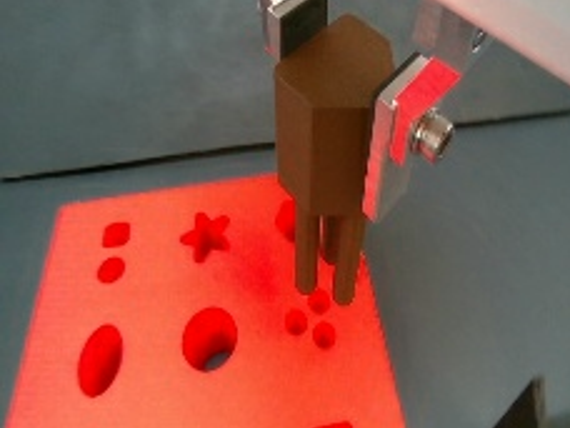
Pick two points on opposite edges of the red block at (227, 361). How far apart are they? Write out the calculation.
Real size ≈ 23.0 cm
Edge pixels: (23, 361), (388, 361)
Size in the image = 388 - 23 = 365 px
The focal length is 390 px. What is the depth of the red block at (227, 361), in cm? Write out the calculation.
Depth = focal length · real size / size in the image = 390 · 23.0 / 365 = 24.6 cm
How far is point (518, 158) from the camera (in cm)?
41.5
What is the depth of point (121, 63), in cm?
38.1
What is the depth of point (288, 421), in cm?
22.9
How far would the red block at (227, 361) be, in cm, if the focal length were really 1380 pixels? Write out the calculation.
Depth = focal length · real size / size in the image = 1380 · 23.0 / 365 = 87.0 cm
